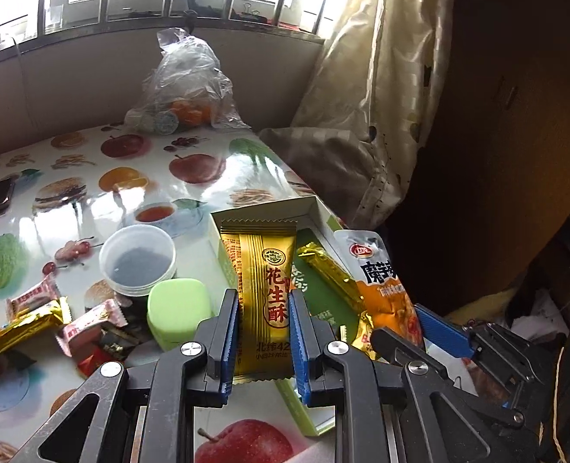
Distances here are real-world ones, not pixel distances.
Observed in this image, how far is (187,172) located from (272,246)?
30.7 centimetres

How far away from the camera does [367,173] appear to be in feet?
2.219

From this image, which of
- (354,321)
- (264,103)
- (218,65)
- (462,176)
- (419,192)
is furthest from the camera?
(419,192)

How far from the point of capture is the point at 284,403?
0.202m

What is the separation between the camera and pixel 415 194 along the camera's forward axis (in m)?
0.879

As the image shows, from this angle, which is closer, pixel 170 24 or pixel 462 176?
pixel 170 24

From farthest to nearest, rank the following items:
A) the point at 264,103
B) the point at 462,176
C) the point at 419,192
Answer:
the point at 419,192, the point at 462,176, the point at 264,103

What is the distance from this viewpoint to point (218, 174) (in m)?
0.396

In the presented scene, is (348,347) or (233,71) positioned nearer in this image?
(348,347)

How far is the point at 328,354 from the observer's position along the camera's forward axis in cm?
7.7

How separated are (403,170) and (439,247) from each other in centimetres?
39.7

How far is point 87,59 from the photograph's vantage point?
0.338 metres

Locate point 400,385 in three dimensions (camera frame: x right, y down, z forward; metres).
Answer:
(0.037, 0.047, 0.066)

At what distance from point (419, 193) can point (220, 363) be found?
0.960m

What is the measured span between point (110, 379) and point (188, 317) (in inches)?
4.65

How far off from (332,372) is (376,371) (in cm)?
1.5

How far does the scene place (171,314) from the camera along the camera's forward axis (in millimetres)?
170

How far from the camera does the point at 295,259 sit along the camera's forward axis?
315 mm

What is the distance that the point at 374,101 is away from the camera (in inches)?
22.27

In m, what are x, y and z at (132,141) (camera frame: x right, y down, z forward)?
(-0.275, -0.167, 0.409)

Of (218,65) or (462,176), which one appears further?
(462,176)

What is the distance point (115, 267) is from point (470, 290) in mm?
1023

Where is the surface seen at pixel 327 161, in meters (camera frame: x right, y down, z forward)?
(0.111, -0.178, 0.657)
